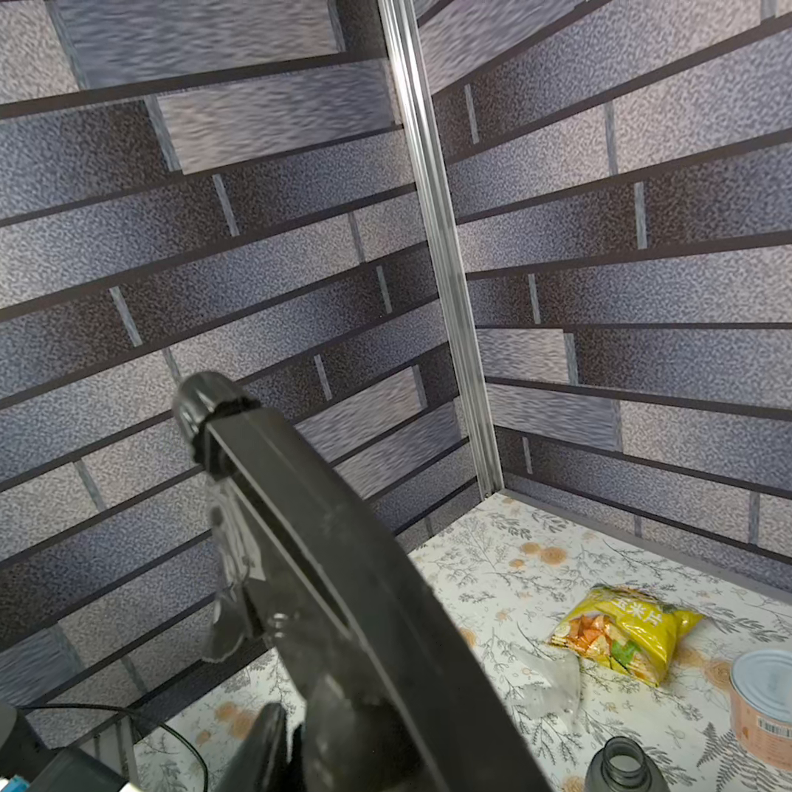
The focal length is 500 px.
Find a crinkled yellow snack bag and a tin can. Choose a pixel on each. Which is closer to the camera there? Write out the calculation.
Crinkled yellow snack bag: pixel (623, 629), depth ≈ 56.1 cm
Tin can: pixel (770, 736), depth ≈ 42.9 cm
Comparison: 42.9 < 56.1
Closer to the camera: tin can
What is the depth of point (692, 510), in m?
0.680
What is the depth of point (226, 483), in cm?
8.1
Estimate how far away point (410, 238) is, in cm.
81.9
